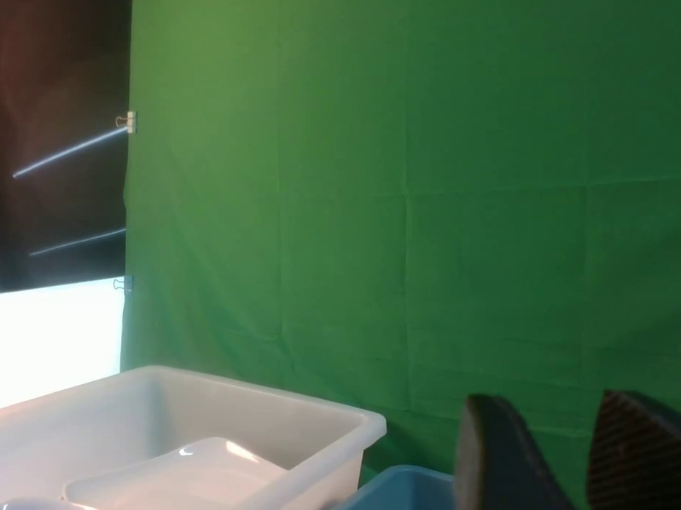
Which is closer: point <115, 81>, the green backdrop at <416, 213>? the green backdrop at <416, 213>
